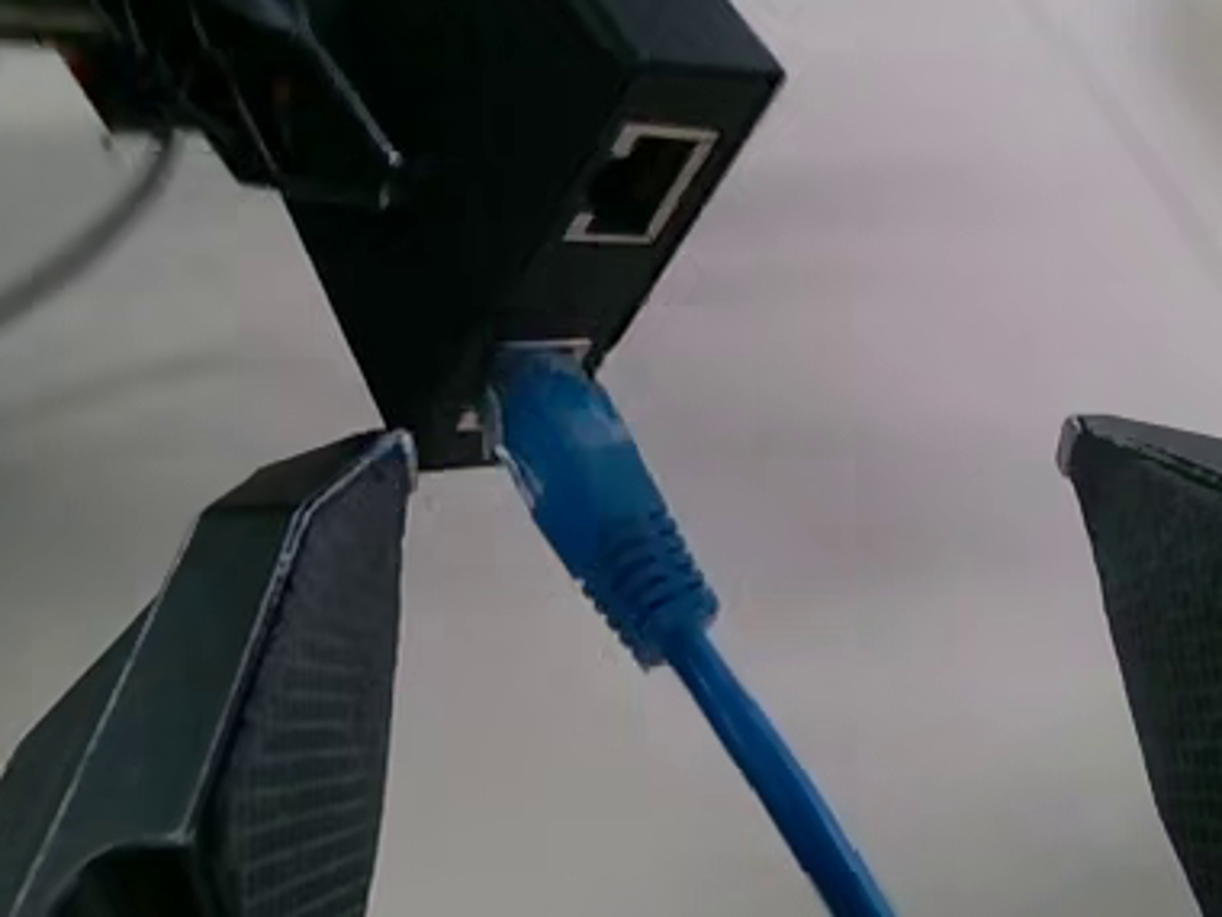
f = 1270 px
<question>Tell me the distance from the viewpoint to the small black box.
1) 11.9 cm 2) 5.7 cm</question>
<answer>1</answer>
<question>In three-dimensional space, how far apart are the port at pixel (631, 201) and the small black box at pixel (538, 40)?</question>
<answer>1.7 cm</answer>
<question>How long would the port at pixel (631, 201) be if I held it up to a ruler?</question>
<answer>1.4 cm</answer>
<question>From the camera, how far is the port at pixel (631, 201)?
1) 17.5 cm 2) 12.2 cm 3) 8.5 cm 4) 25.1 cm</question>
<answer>2</answer>
